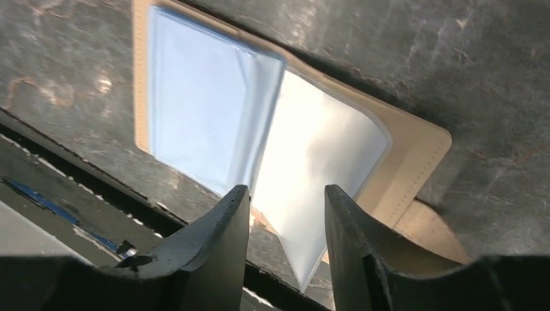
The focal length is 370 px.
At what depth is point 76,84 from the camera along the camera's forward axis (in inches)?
9.67

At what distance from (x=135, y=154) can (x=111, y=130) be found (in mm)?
23

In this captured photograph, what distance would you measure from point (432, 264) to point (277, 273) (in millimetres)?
191

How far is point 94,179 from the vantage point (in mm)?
307

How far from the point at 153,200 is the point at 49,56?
0.119 metres

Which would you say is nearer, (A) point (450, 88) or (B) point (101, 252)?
(A) point (450, 88)

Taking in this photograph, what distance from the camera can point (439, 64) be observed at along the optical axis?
5.20 inches

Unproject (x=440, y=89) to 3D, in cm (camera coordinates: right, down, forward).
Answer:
(6.4, -2.5, 13.7)

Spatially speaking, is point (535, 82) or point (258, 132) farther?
point (258, 132)

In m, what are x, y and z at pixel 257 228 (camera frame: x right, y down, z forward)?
(-0.011, 0.047, 0.234)

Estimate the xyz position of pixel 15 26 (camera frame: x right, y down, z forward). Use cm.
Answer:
(-17.1, -8.5, 24.4)

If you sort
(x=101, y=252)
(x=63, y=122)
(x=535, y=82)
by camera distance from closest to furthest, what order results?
(x=535, y=82), (x=63, y=122), (x=101, y=252)

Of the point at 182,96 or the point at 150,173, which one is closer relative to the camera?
the point at 182,96

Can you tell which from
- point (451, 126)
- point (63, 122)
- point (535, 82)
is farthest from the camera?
point (63, 122)

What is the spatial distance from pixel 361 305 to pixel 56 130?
290 millimetres

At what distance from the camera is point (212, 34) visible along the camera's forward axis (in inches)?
6.32

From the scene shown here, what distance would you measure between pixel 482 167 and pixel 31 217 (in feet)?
1.407

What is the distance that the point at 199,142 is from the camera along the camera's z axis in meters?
0.201

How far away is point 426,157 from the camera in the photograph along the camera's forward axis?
5.98 inches

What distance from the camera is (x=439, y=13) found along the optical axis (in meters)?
0.123

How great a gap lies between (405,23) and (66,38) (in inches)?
7.89

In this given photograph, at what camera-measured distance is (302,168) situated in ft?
0.580

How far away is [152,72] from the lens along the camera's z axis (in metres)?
0.191
